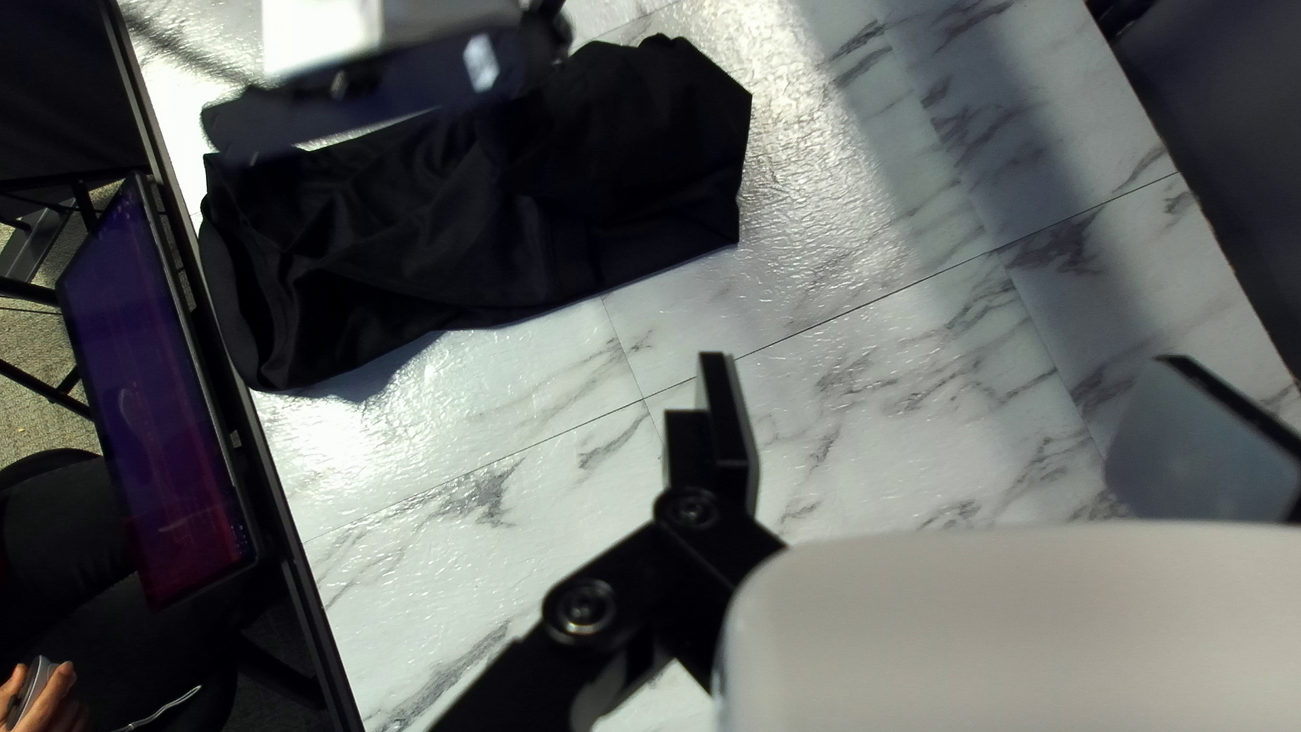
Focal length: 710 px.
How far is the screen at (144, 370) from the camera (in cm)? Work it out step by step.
True span ≈ 35.6 cm
Edge pixels: (101, 218), (207, 586)
Span in the image = √((207 − 101)² + (586 − 218)²) = 383 px
Distance = focal length × true span / span in the image = 710 × 35.6 / 383 = 66.0 cm
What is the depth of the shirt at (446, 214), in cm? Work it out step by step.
True span ≈ 45.0 cm
Edge pixels: (227, 279), (749, 125)
Span in the image = √((749 − 227)² + (279 − 125)²) = 544 px
Distance = focal length × true span / span in the image = 710 × 45.0 / 544 = 58.7 cm
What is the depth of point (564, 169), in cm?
57.4
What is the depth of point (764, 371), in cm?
57.5
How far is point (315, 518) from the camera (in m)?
0.589
